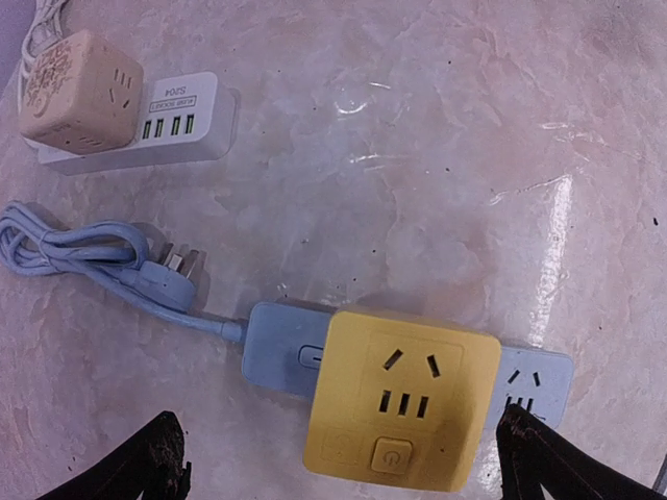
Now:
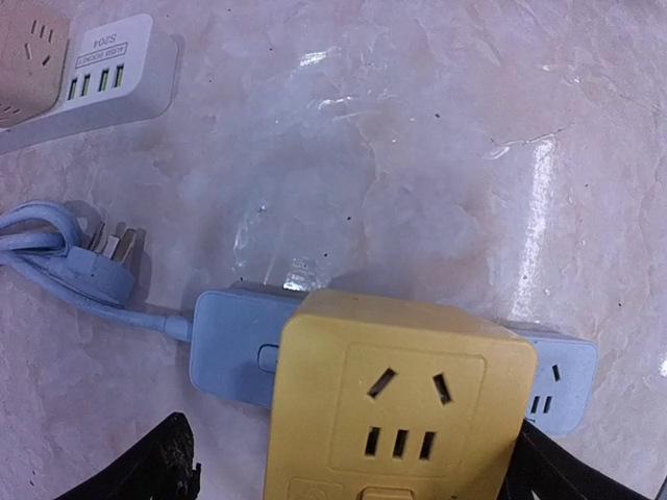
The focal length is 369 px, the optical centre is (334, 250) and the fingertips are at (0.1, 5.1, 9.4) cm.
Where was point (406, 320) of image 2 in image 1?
[412, 321]
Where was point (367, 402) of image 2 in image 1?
[382, 372]
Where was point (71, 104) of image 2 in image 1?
[146, 143]
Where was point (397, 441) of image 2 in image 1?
[402, 402]
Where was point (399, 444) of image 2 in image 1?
[403, 404]
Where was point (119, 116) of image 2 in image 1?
[186, 156]
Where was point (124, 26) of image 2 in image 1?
[193, 81]
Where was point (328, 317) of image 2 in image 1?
[358, 313]
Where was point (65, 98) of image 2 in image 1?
[140, 137]
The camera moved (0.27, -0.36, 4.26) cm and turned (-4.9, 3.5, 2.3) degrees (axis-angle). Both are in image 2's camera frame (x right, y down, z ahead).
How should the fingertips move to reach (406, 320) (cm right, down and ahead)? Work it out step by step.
Match in image 1: (412, 321)
Lens distortion: small
Corrected for the turn = (412, 321) rotated by (4.9, -3.5, -2.3) degrees = (390, 285)
Disparity in y = 285 - 320 = -35 px
Pixels from centre = 285 - 250 = 35 px
Depth = (focal length * move down - pixels from centre * move ahead) / disparity = (369 * (-0.36) - 35 * 4.26) / (-35) = (-132.84 - 149.1) / (-35) = -281.94 / (-35) = 8.1 cm
Right of the camera = (x - centre x) * depth / focal length = (406 - 334) * 8.1 / 369 = 1.6 cm
Down from the camera = (y - centre y) * depth / focal length = (320 - 250) * 8.1 / 369 = 1.5 cm
Offset = (right, down, depth) - fingertips = (1.6, 1.5, 8.1) - (0.1, 5.1, 9.4) = (1.5, -3.6, -1.3) cm
Between the fingers? no
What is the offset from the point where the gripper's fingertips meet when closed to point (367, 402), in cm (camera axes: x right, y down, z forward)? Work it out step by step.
Match in image 1: (382, 372)
Lens distortion: small
Corrected for the turn = (382, 372) rotated by (4.9, -3.5, -2.3) degrees = (362, 336)
Disparity in y = 336 - 402 = -66 px
Pixels from centre = 336 - 250 = 86 px
Depth = (focal length * move down - pixels from centre * move ahead) / disparity = (369 * (-0.36) - 86 * 4.26) / (-66) = (-132.84 - 366.36) / (-66) = -499.2 / (-66) = 7.6 cm
Right of the camera ≈ 0.7 cm
Down from the camera ≈ 3.3 cm
Offset = (right, down, depth) - fingertips = (0.7, 3.3, 7.6) - (0.1, 5.1, 9.4) = (0.6, -1.8, -1.8) cm
Between the fingers? no
